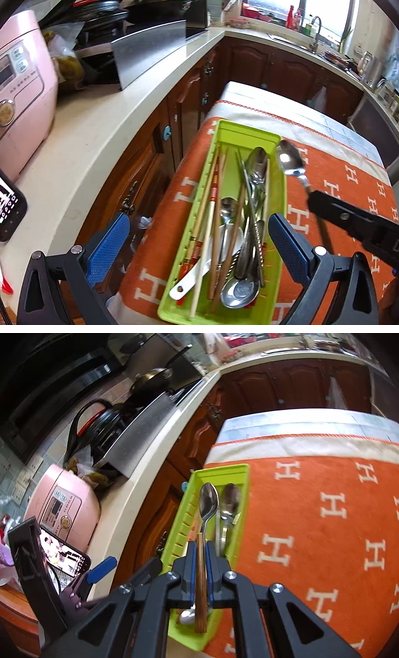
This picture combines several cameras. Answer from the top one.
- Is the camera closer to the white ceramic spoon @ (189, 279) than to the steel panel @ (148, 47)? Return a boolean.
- true
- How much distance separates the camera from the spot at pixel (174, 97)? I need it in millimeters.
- 402 mm
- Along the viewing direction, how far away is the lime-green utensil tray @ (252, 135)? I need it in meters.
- 0.283 m
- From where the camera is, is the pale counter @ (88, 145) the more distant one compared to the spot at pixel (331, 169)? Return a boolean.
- false
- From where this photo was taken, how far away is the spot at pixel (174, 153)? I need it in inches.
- 20.7 in
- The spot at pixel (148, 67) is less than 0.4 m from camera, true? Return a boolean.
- true
